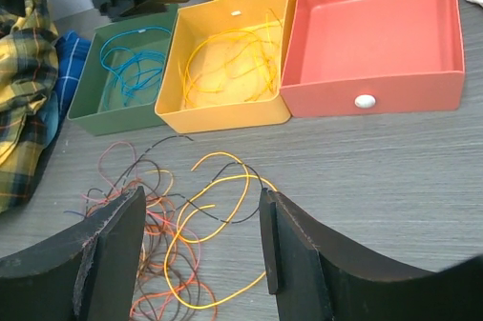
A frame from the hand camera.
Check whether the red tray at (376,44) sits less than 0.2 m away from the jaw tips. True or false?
False.

